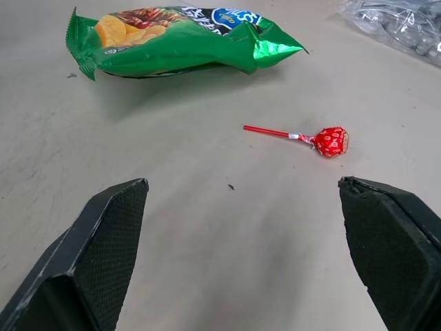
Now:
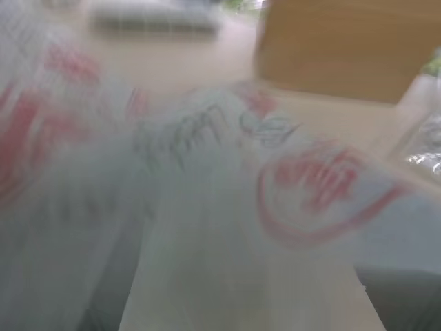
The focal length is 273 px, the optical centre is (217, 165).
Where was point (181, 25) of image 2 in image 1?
out of view
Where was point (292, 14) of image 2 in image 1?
out of view
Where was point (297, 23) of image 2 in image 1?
out of view
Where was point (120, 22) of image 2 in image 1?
out of view
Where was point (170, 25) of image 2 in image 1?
out of view
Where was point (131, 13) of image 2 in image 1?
out of view
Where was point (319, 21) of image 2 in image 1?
out of view
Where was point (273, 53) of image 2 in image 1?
out of view
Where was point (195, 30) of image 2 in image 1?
out of view
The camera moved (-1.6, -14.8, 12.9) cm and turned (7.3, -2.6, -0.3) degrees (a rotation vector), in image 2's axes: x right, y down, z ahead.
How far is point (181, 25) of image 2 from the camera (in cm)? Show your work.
In image 1: out of view, so can't triangulate
Estimated depth: about 42.3 cm
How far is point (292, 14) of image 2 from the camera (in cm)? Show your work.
In image 1: out of view, so can't triangulate
Estimated depth: about 29.2 cm
